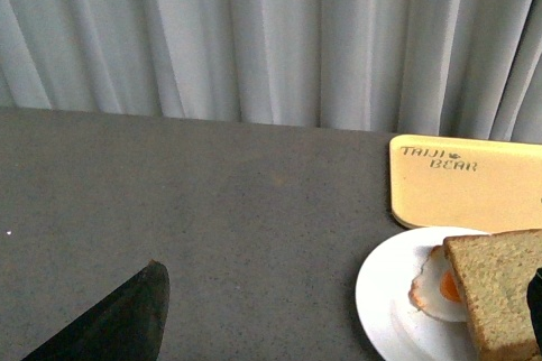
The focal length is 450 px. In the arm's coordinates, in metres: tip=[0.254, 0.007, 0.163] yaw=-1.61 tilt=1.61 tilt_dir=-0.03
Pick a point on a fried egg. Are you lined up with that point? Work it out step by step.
Fried egg: pixel (437, 287)
Going straight down, the gripper lands: below the picture
Error right in the picture ≈ 0.114 m
Error up in the picture ≈ 0.231 m
Picture right, in the arm's axes = (cos(yaw), sin(yaw)) = (cos(-1.61), sin(-1.61)) = (-0.039, -0.999)
Picture up, in the arm's axes = (-sin(yaw), cos(yaw)) = (0.999, -0.039)
Move = error right × picture right + error up × picture up = 0.114 × (-0.039, -0.999) + 0.231 × (0.999, -0.039) = (0.226, -0.123) m
New position = tip + move = (0.254, 0.007) + (0.226, -0.123) = (0.480, -0.116) m
Length of the move = √(0.226² + (-0.123)²) = 0.257 m
Lined up (within 0.02 m)? 0.257 ≥ 0.02, so no
